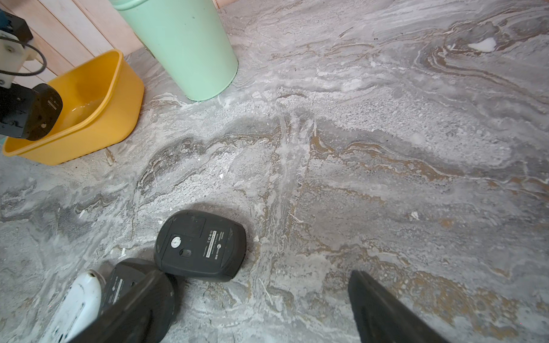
Input: I want to know how far the spot at pixel (208, 101) is from the camera.
[a] 13.2 centimeters
[b] 20.4 centimeters
[c] 31.7 centimeters
[d] 8.5 centimeters
Output: c
Input: Let me know the depth of the spot at pixel (322, 117).
[a] 24.9 centimeters
[b] 162.2 centimeters
[c] 46.5 centimeters
[d] 86.9 centimeters
Output: a
Input: What distance separates the spot at pixel (370, 63) from the camera?
[a] 54.9 centimeters
[b] 26.2 centimeters
Output: b
Input: Say the depth of the spot at pixel (469, 155).
[a] 10.1 centimeters
[b] 19.5 centimeters
Output: b
Input: What is the distance between the camera and the spot at pixel (169, 294)?
[a] 4.1 centimeters
[b] 8.2 centimeters
Output: b
